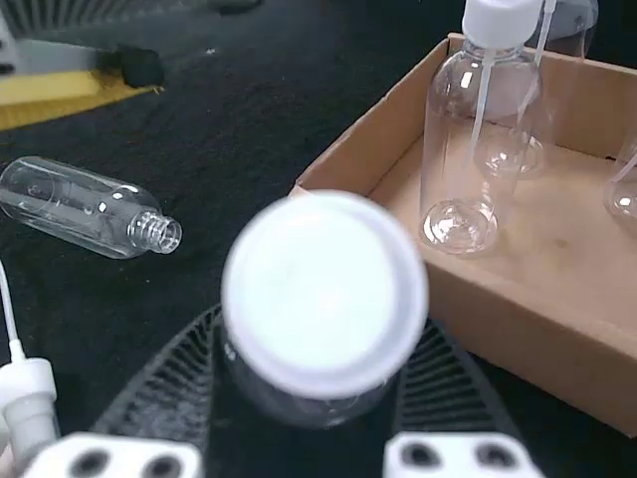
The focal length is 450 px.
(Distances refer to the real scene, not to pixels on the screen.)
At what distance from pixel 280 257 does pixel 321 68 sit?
0.880ft

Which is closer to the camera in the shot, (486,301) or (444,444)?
(444,444)

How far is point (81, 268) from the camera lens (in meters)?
0.250

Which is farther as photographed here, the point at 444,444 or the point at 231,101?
the point at 231,101

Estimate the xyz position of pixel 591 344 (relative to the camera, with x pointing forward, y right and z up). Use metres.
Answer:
(0.142, 0.087, -0.034)

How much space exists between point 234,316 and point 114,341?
0.158 m

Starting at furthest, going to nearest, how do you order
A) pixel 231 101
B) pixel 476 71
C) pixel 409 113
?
pixel 231 101, pixel 409 113, pixel 476 71

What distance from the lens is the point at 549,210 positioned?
0.229m

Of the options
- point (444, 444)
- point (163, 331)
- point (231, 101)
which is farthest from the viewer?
point (231, 101)

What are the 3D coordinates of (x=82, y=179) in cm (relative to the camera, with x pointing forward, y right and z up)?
(23.8, -12.1, 2.8)

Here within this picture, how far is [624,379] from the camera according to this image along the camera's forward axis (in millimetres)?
144

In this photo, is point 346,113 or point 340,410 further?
point 346,113

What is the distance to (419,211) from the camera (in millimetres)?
224

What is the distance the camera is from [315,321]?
87 mm

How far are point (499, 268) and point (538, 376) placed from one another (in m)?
0.055

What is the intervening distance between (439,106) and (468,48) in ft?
0.072

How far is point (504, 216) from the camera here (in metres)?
0.219

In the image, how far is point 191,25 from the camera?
399mm

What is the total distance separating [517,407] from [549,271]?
0.067 m

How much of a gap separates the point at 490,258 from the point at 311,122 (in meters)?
0.143

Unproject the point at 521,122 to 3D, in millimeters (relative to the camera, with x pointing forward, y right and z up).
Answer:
(164, 75, 40)

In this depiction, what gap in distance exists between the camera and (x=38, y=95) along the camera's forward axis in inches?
5.31

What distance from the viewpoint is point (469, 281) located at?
0.533 feet
